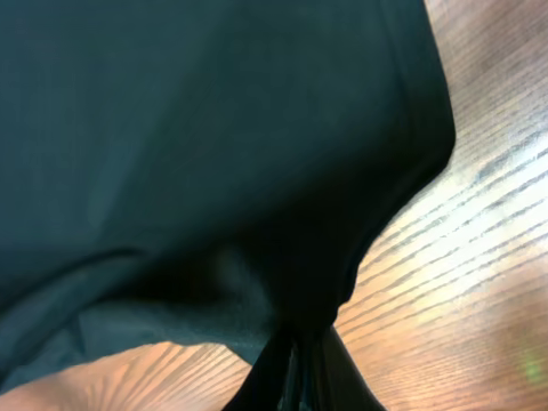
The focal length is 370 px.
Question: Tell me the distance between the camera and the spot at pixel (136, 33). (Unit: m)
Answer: 0.198 m

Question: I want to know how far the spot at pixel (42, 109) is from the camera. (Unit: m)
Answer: 0.249 m

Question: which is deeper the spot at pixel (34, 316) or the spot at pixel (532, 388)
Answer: The spot at pixel (34, 316)

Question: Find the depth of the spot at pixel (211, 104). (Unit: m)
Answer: 0.207 m

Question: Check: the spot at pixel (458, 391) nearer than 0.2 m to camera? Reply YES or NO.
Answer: NO

